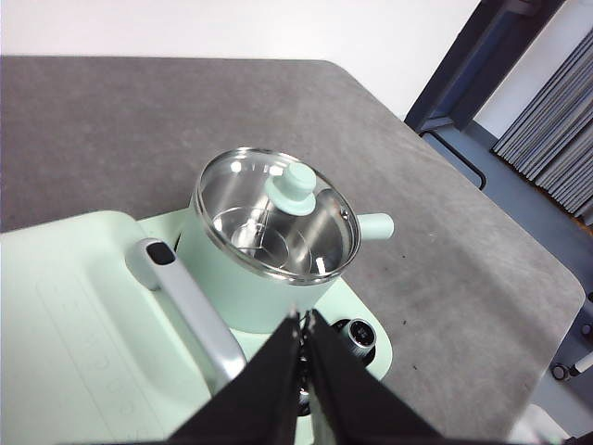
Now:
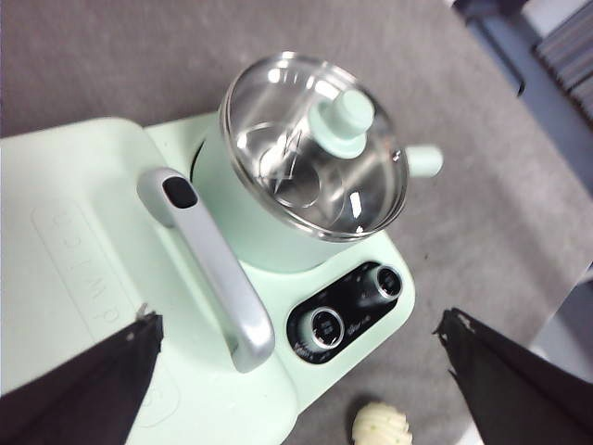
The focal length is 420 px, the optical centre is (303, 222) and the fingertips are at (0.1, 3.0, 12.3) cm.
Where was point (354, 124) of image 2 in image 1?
[301, 185]
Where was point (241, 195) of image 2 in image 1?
[217, 257]
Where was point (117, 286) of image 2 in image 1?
[107, 339]
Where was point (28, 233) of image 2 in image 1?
[32, 300]
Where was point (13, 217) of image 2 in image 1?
[20, 288]
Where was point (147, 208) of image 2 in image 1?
[135, 276]
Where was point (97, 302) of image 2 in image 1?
[90, 353]
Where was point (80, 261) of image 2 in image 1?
[76, 320]
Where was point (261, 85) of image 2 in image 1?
[227, 175]
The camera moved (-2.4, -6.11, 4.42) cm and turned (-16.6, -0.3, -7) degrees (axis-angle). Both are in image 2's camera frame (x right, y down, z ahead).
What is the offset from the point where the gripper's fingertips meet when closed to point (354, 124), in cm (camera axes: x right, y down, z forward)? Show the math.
In image 1: (301, 185)
Lens distortion: small
Without the rotation = (301, 185) rotated by (16.6, 0.3, 7) degrees = (316, 56)
Shift in y = 56 - 124 = -68 px
Pixels from centre = 56 - 222 = -166 px
Depth = (focal length · move down - pixels from centre · move ahead) / shift = (420 · (-6.11) - (-166) · 4.42) / (-68) = (-2566.2 - (-733.72)) / (-68) = -1832.48 / (-68) = 26.9 cm
Right of the camera = (x - centre x) · depth / focal length = (354 - 303) · 26.9 / 420 = 3.3 cm
Down from the camera = (y - centre y) · depth / focal length = (124 - 222) · 26.9 / 420 = -6.3 cm
Offset = (right, down, depth) - fingertips = (3.3, -6.3, 26.9) - (0.1, 3.0, 12.3) = (3.2, -9.3, 14.6) cm
Between the fingers? no
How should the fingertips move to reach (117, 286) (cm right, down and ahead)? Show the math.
In image 1: (107, 339)
Lens distortion: small
Without the rotation = (107, 339) rotated by (16.6, 0.3, 7) degrees = (110, 191)
Shift in y = 191 - 286 = -95 px
Pixels from centre = 191 - 222 = -31 px
Depth = (focal length · move down - pixels from centre · move ahead) / shift = (420 · (-6.11) - (-31) · 4.42) / (-95) = (-2566.2 - (-137.02)) / (-95) = -2429.18 / (-95) = 25.6 cm
Right of the camera = (x - centre x) · depth / focal length = (117 - 303) · 25.6 / 420 = -11.3 cm
Down from the camera = (y - centre y) · depth / focal length = (286 - 222) · 25.6 / 420 = 3.9 cm
Offset = (right, down, depth) - fingertips = (-11.3, 3.9, 25.6) - (0.1, 3.0, 12.3) = (-11.4, 0.9, 13.3) cm
Between the fingers? no
